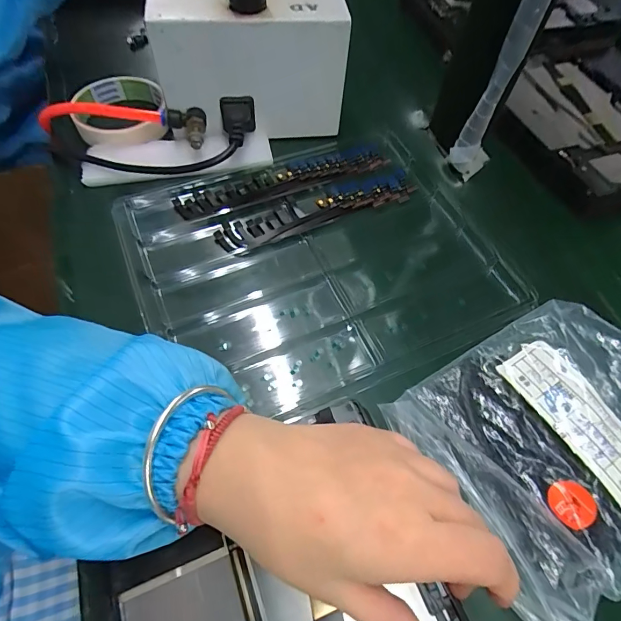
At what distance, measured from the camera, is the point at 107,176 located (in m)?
0.346

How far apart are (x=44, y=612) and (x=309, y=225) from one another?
0.383 m

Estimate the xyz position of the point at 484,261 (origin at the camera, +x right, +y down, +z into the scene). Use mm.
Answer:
(137, -38, 321)

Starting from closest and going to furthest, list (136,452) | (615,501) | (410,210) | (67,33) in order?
(136,452), (615,501), (410,210), (67,33)

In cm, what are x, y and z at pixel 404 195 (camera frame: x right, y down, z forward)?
(8.1, -10.0, 35.4)

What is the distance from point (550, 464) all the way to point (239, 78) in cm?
36.8

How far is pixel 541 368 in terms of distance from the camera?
260 mm

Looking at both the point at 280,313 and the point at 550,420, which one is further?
the point at 280,313

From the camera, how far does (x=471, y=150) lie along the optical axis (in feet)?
1.138

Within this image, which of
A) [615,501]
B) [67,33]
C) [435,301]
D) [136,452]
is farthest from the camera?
[67,33]

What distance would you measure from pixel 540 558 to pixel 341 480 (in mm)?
123

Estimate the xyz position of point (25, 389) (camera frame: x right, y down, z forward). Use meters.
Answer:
(-0.137, 0.038, 0.196)

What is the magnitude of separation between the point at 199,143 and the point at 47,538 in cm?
29.4

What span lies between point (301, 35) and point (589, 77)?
322 mm

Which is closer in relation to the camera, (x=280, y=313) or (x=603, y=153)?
(x=280, y=313)

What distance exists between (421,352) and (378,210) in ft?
0.416

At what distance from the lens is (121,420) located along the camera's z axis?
176 mm

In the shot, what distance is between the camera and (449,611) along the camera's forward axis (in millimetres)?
192

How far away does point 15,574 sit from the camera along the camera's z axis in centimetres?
33.7

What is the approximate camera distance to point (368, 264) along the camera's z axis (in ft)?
1.023

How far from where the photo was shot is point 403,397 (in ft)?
0.839

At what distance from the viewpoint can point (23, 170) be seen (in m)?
0.569

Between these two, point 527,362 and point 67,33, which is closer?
point 527,362
